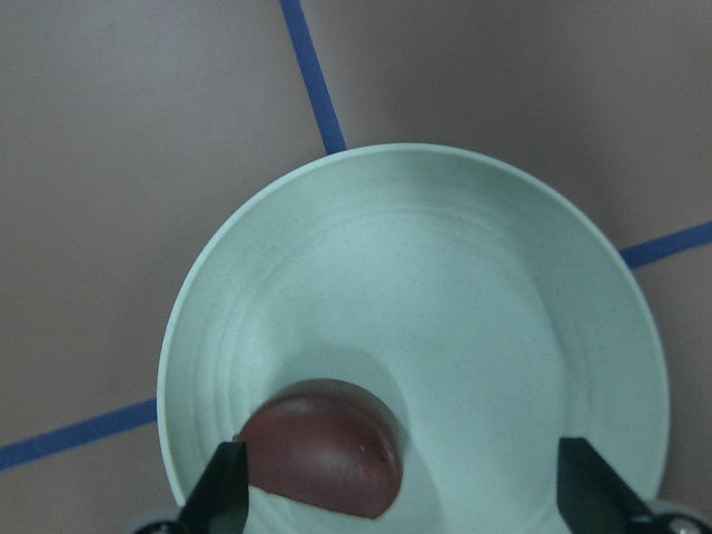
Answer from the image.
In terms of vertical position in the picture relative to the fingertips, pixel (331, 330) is further up.
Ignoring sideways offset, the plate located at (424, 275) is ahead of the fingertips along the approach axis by 7.8 centimeters.
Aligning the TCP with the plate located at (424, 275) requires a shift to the right.
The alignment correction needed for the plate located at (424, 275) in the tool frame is 1.7 centimeters to the right and 4.7 centimeters up.
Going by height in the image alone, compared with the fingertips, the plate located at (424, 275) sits higher.
